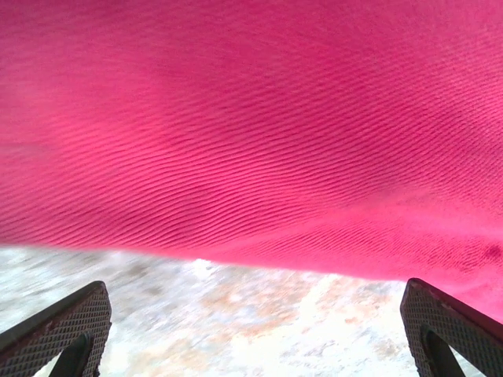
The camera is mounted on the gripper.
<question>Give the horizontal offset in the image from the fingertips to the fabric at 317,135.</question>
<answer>1.5 centimetres to the right</answer>
